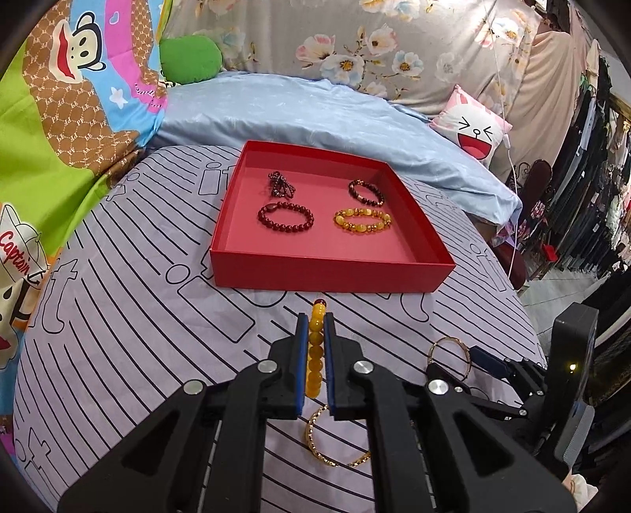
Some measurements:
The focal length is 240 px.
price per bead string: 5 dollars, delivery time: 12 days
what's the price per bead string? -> it's 5 dollars per bead string.
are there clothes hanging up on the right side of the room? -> yes, there are clothes hanging on the right.
Quick one: depth of the point at (206, 108) (millimetres)? Tell me briefly. -> Maybe 468 millimetres.
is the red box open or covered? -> the red box is open.
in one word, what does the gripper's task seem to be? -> sorting
How far is the red tray @ (331, 272) away from the point at (490, 251) (millimetres)? Tell me briefly. -> ~362 millimetres
From the camera's point of view, is the red tray @ (331, 272) more than 420 millimetres away? Answer yes or no. -> No.
